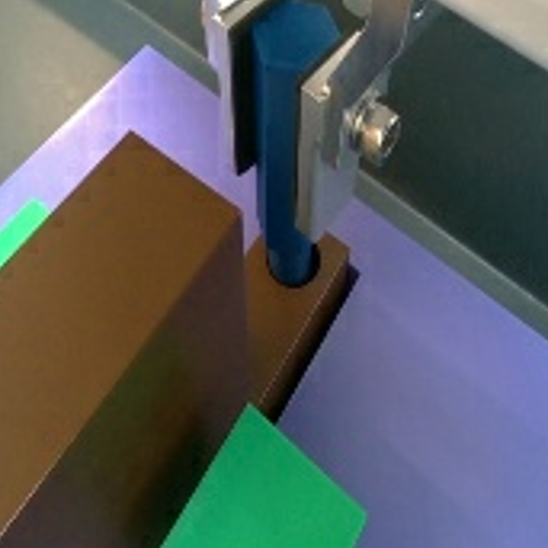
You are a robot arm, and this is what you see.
How far is the surface at (267, 161) from where the picture was taken? [mm] Answer in JSON.
=> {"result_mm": 139}
So is the surface at (136, 459) further from the camera than 50 mm, would you say? Answer in JSON.
=> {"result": true}
I'd like to know the distance between the surface at (136, 459) and the surface at (219, 501). [mm] Answer in JSON.
=> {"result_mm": 20}
How distant is the surface at (267, 161) from the surface at (139, 113)? [mm] Answer in JSON.
=> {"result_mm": 102}
the depth at the surface at (219, 501)? [mm] Answer in JSON.
=> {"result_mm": 98}
Camera-to-surface at (78, 299) range? [mm] Answer in JSON.
=> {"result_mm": 76}
camera to the surface at (357, 443) distance pls
[mm] Answer in JSON.
=> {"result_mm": 162}
